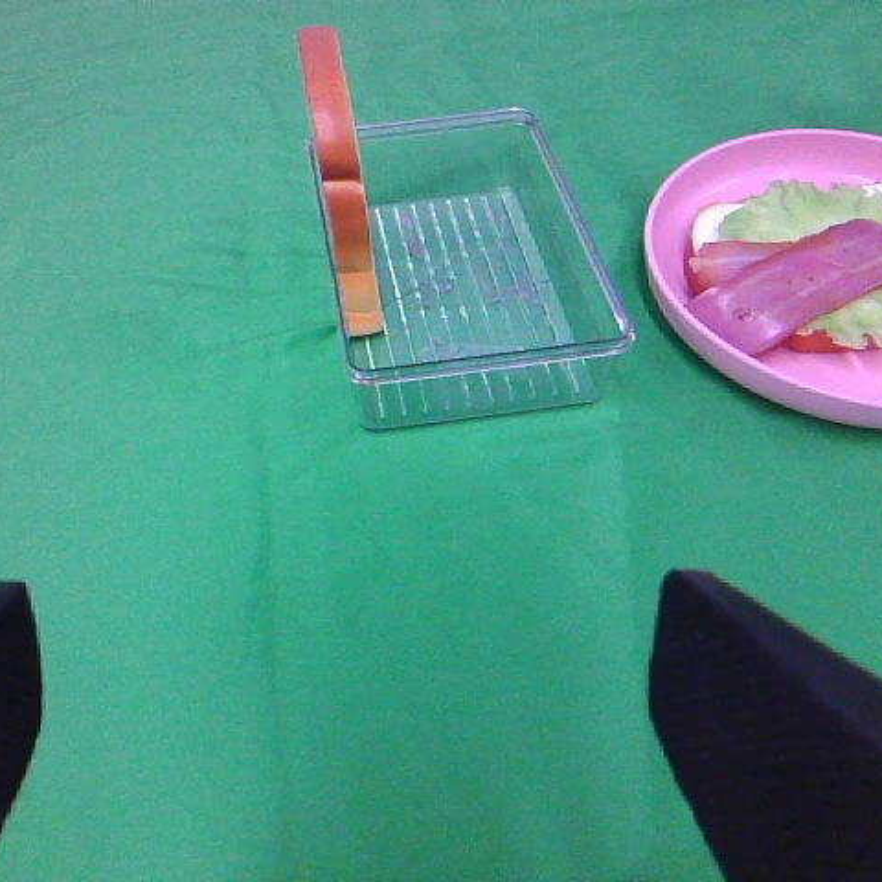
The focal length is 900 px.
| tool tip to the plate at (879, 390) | 41.2 centimeters. |
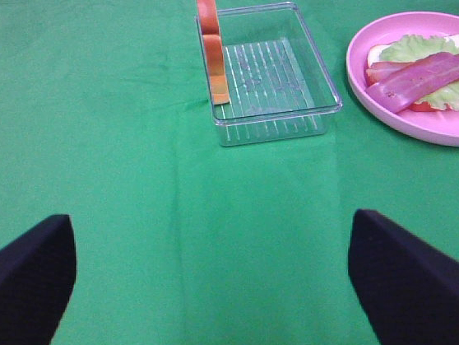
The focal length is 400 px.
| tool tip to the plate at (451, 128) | 41.2 centimeters. |
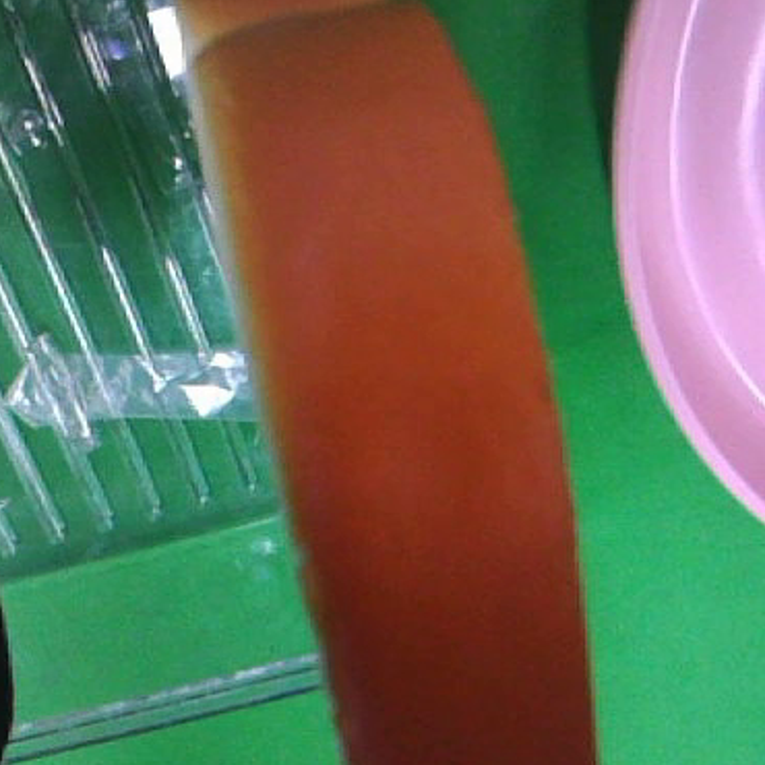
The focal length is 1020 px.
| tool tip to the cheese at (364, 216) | 6.4 centimeters. |
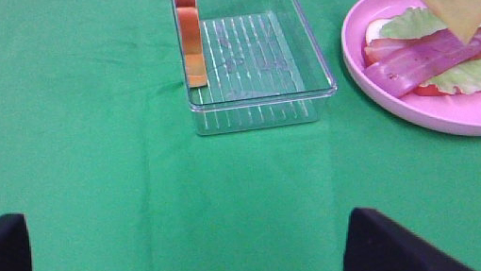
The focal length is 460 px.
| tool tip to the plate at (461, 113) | 41.4 centimeters. |
